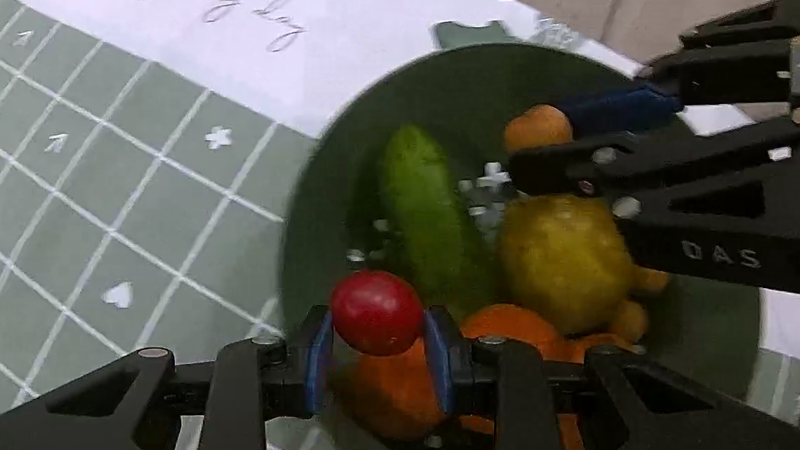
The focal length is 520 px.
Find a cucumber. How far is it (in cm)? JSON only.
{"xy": [445, 257], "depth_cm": 19.7}
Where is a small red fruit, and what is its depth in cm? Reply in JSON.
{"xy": [375, 310], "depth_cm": 13.6}
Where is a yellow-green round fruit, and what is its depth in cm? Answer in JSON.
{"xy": [561, 250], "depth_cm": 19.3}
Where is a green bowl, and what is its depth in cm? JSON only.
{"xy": [464, 93], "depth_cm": 21.9}
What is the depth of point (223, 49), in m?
0.289
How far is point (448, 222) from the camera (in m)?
0.199
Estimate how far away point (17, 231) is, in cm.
23.7
